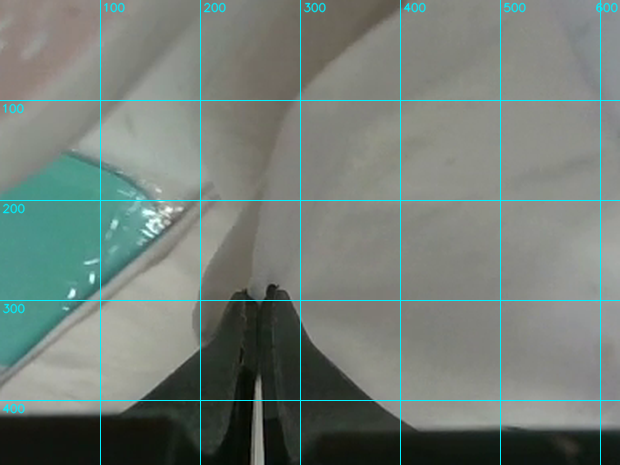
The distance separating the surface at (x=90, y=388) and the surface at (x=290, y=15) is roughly fifteen centimetres.
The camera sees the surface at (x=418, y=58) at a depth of nineteen centimetres.
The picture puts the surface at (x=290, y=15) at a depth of seventeen centimetres.
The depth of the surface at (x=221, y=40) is seventeen centimetres.
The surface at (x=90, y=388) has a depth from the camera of twenty-two centimetres.
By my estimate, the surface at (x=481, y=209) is twenty-two centimetres from the camera.
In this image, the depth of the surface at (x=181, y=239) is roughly twenty centimetres.
